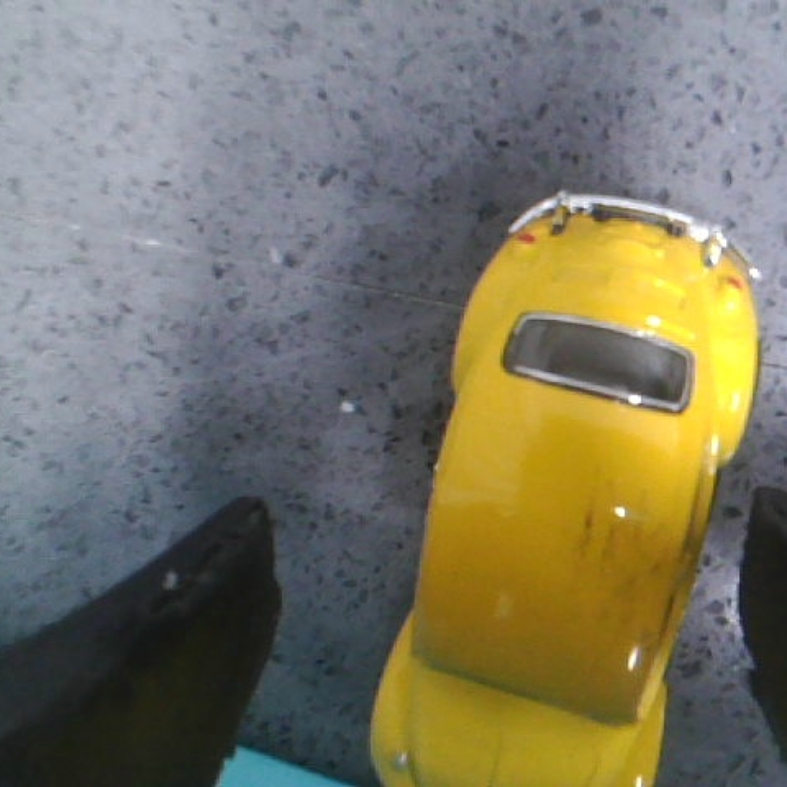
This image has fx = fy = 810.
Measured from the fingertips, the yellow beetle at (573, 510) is 2.1 centimeters away.
